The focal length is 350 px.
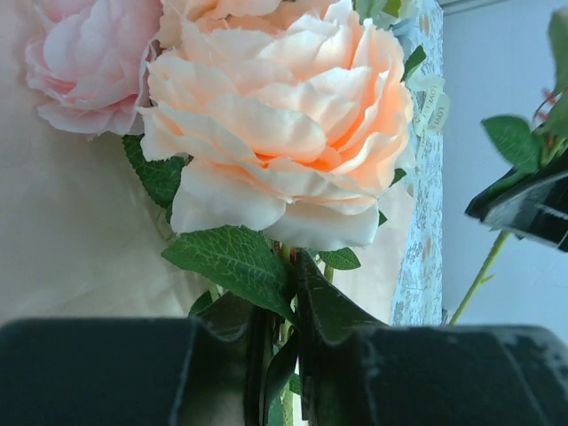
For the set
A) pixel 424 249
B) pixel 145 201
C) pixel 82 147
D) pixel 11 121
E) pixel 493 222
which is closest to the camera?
pixel 11 121

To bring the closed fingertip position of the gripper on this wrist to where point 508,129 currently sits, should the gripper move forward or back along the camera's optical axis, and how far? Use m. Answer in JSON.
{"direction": "forward", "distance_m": 0.071}

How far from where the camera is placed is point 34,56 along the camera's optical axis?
118 mm

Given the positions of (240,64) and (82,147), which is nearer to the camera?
(240,64)

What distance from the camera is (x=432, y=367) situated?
0.101 ft

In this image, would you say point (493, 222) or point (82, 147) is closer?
point (82, 147)

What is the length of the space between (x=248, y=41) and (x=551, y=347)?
0.076m

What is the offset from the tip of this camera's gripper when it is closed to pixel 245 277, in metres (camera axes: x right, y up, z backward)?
(-0.010, 0.003, 0.056)

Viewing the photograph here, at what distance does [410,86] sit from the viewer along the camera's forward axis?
20.71 inches

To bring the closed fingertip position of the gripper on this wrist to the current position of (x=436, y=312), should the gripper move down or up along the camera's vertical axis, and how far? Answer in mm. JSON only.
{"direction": "down", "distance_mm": 206}

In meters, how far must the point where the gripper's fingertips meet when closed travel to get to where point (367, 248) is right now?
0.275

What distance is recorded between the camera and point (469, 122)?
2.545 feet

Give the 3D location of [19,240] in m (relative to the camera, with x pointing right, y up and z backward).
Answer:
(-0.098, -0.010, -0.125)

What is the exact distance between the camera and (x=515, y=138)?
223 mm

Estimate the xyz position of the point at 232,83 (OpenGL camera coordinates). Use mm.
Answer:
(-13, 29, -77)

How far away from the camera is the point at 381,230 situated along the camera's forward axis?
0.442 meters

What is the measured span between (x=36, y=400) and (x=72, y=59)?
12.0cm

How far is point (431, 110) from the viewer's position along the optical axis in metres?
0.635

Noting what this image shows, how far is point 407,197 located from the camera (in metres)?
0.542

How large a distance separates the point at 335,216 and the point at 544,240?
0.243 meters

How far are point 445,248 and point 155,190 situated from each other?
85.0 centimetres

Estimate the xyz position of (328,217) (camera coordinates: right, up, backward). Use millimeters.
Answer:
(10, -1, -91)

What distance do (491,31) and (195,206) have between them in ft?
2.816

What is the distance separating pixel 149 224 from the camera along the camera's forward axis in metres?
0.169

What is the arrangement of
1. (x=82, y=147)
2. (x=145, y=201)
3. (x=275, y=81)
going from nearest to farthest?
(x=275, y=81) → (x=82, y=147) → (x=145, y=201)
